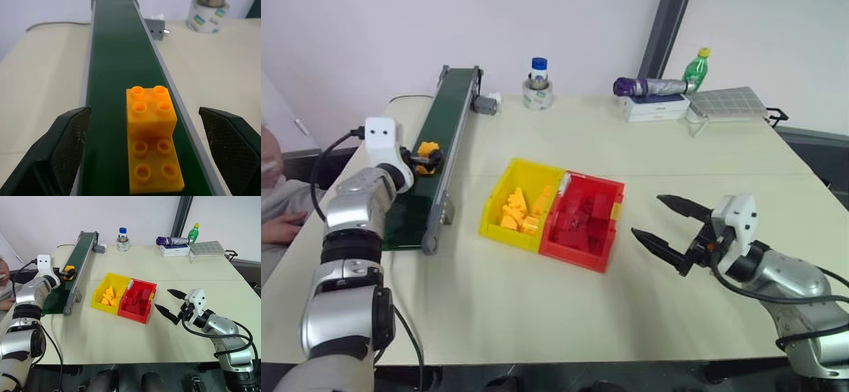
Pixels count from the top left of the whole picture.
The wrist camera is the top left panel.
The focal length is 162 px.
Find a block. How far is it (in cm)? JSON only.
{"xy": [153, 135], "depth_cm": 9.6}
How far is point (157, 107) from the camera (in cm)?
9.0
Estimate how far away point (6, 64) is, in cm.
31.1
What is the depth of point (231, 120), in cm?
7.3
